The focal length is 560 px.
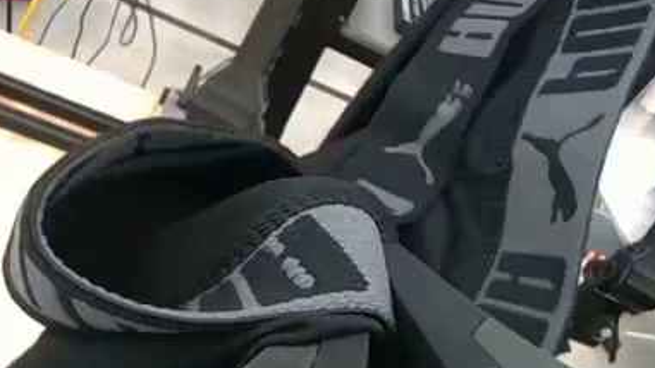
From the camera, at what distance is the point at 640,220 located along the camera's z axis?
3.04 metres

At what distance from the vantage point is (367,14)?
1057mm

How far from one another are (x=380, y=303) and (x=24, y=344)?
0.53 m

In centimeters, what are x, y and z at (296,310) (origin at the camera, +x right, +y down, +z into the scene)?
(-0.4, 1.7, 7.7)

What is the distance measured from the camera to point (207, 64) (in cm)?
250.6

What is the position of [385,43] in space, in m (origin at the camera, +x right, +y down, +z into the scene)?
(0.105, -0.252, 1.004)

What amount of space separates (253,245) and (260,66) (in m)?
0.55

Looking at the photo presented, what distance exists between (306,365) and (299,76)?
3.396 ft

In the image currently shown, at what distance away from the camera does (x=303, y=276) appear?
0.09m

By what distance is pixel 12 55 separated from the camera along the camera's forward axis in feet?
2.41

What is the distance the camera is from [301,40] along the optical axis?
1.03 meters

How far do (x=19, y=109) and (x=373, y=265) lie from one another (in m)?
0.70

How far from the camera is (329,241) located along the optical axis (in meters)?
0.09

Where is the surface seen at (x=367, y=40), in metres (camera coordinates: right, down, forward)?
(0.070, -0.257, 0.998)

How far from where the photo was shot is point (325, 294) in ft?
0.27

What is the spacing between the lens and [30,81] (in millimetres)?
714
